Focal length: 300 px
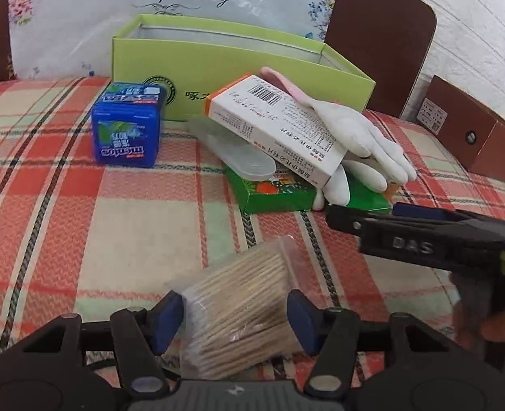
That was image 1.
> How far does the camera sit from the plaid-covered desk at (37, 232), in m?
approximately 0.167 metres
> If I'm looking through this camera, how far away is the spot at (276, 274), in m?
approximately 0.152 metres
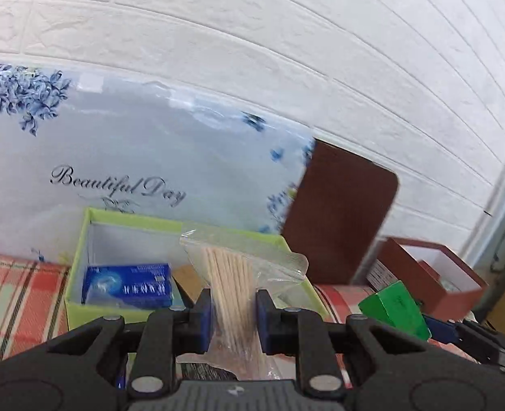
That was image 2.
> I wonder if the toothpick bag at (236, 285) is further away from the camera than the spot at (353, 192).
no
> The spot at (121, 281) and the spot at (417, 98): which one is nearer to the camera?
the spot at (121, 281)
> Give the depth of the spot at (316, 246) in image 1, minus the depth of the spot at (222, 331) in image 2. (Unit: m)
0.091 metres
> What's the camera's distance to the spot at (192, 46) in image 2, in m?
approximately 0.313 metres
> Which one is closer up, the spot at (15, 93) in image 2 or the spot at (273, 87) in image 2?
the spot at (15, 93) in image 2
